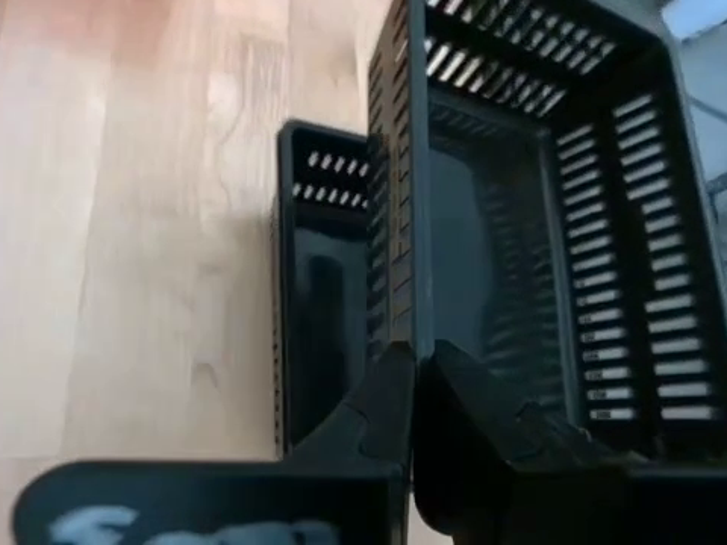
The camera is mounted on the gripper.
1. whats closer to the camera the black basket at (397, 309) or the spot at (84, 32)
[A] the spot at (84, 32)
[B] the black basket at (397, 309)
B
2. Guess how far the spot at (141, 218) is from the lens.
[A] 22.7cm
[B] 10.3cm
A
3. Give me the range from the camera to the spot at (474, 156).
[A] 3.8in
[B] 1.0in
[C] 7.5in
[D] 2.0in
C
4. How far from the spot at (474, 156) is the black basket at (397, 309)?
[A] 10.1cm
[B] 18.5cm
A
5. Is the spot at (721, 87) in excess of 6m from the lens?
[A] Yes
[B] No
B
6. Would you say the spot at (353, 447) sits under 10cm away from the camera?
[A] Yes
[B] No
A
